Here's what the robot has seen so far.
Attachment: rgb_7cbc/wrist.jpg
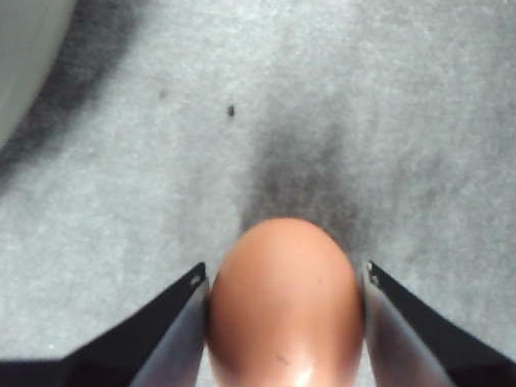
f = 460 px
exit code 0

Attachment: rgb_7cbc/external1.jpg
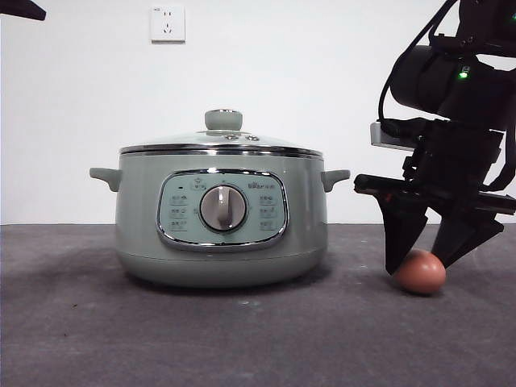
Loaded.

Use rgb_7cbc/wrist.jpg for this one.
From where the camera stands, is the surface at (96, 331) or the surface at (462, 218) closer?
The surface at (462, 218)

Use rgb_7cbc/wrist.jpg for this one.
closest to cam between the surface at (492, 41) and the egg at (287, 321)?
The egg at (287, 321)

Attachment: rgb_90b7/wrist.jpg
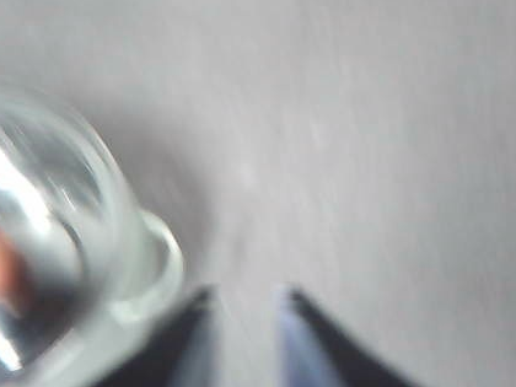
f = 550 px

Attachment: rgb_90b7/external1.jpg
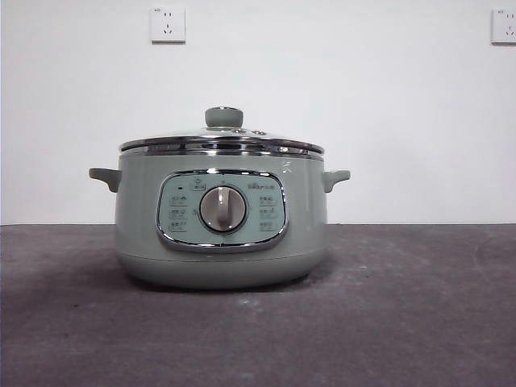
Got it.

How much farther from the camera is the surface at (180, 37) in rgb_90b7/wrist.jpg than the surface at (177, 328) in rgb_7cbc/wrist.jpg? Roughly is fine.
52 centimetres

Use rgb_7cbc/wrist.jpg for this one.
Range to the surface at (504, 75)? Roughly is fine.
14 centimetres

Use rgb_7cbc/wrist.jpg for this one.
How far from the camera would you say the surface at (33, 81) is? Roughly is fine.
13 centimetres

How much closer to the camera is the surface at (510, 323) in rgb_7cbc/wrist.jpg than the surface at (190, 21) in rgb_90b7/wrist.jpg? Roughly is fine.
49 centimetres

